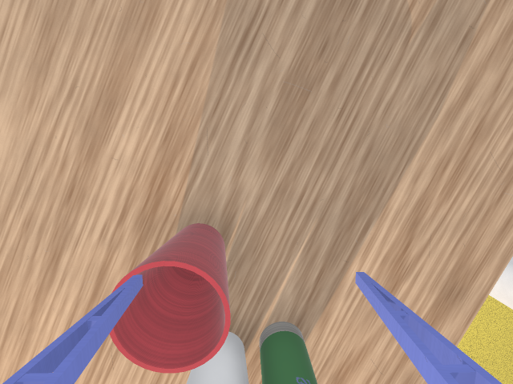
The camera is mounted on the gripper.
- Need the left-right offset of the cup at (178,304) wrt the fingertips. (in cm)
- left by 5.5 cm
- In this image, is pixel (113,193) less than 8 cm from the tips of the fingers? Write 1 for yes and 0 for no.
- 0
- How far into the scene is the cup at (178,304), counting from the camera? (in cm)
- approx. 22.3 cm
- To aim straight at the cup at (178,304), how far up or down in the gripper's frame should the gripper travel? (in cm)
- down by 6.9 cm
